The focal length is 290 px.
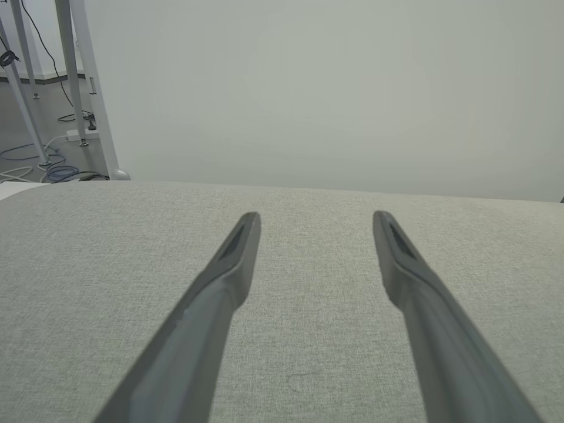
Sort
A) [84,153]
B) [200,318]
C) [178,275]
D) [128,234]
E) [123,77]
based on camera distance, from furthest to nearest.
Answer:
[84,153] > [123,77] > [128,234] > [178,275] > [200,318]

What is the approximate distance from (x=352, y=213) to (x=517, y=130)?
523mm

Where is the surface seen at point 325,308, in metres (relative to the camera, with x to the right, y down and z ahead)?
(0.039, 0.085, 0.254)

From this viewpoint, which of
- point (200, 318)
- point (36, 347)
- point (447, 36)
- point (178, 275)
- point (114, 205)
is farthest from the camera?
point (447, 36)

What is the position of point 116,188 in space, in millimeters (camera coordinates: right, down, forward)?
(-246, -35, 443)

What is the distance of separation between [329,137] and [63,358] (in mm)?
579

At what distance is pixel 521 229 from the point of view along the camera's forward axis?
385mm

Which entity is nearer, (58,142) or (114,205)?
(114,205)

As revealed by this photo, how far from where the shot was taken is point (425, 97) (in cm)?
58.1

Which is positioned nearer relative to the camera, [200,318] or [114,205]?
[200,318]

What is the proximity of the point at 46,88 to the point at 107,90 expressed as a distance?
2.45m

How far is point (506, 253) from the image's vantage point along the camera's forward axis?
33.0 cm

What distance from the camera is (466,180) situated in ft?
2.23

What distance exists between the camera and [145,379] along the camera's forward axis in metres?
0.06

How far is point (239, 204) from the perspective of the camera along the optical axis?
0.40 meters

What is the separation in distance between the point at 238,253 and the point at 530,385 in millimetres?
263

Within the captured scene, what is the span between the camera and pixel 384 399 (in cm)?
19.6

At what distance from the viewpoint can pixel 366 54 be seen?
1.788ft

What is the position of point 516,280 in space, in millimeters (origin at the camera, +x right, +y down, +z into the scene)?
(256, 76, 290)

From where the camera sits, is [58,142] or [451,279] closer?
[451,279]

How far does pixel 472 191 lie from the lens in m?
0.69

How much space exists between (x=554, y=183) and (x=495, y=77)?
353 mm

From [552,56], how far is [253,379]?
0.78 m
